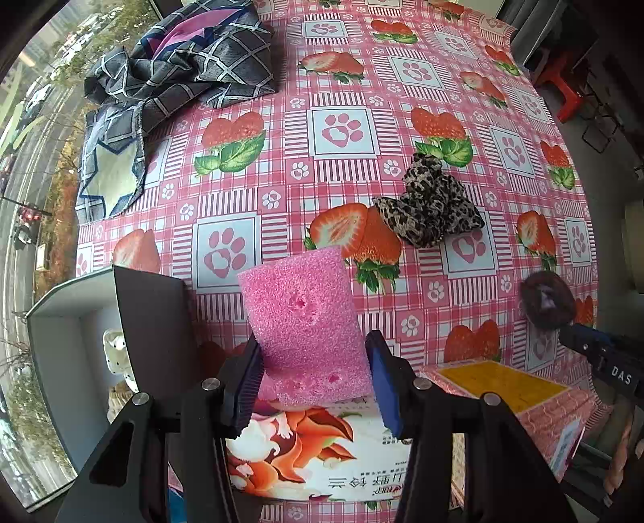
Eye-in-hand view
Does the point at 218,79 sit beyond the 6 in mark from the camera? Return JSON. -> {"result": true}
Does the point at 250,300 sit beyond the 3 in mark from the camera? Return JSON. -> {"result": true}
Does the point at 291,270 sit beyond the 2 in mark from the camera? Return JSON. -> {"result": true}
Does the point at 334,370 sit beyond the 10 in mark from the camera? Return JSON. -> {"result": false}
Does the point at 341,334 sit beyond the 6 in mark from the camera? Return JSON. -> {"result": false}
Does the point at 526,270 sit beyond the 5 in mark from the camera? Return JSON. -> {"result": true}
